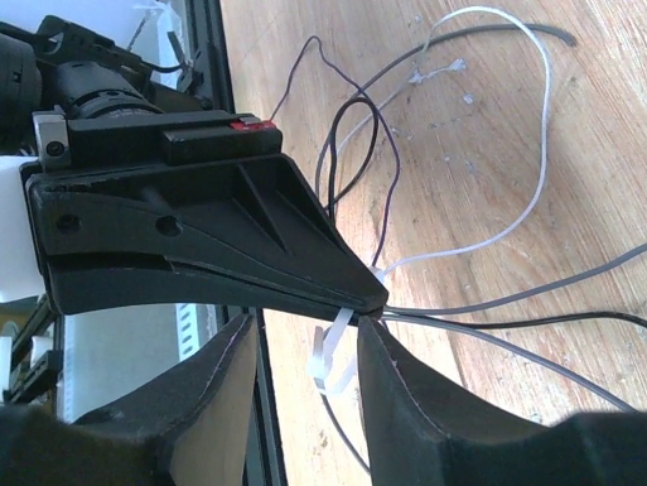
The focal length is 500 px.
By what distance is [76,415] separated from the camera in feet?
2.172

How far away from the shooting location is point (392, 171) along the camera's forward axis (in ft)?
1.018

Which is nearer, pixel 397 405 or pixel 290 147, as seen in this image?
pixel 397 405

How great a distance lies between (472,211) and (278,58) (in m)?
0.252

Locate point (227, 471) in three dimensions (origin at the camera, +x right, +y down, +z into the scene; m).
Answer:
(-0.020, 0.048, 0.102)

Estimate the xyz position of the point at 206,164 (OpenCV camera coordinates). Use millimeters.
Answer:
(-46, -31, 198)

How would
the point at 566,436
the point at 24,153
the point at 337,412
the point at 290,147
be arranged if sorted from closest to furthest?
the point at 566,436, the point at 24,153, the point at 337,412, the point at 290,147

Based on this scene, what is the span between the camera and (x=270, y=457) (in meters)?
0.346

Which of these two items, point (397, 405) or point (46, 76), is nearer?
point (397, 405)

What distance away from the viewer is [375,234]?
312mm

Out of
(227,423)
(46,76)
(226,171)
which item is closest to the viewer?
(227,423)

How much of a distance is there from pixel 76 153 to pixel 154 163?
0.028 m

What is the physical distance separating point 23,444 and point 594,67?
10.15 inches

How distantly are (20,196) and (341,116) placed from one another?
8.89 inches

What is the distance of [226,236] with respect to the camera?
0.593 ft

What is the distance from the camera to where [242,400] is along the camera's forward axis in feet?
0.391

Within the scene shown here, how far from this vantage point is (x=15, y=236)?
0.609 ft

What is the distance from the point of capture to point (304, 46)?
40.6 centimetres

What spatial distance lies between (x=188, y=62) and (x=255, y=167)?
0.376 metres

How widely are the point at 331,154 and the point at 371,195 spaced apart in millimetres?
56

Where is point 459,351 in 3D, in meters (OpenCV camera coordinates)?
(0.070, 0.056, 0.253)

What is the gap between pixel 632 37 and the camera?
0.714ft
